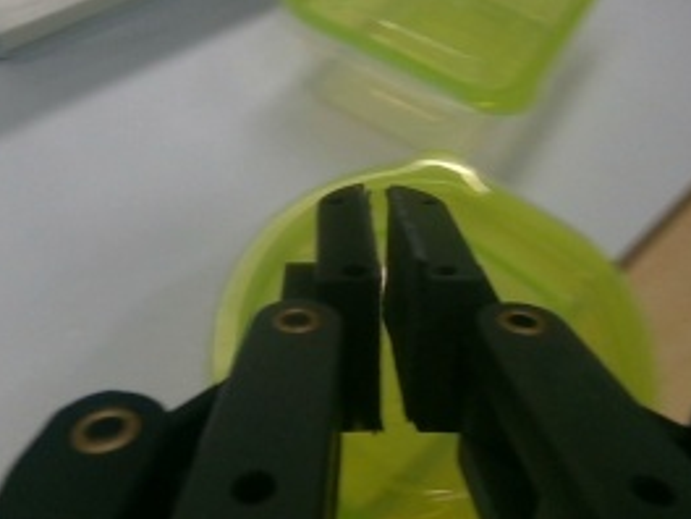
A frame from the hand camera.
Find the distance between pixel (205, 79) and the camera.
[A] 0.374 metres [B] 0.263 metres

B

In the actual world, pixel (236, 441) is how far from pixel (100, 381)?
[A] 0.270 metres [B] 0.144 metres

B

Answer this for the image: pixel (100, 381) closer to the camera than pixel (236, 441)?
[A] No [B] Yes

A

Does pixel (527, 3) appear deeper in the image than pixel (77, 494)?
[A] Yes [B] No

A

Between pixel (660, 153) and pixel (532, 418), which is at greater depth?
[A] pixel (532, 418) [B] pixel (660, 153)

B

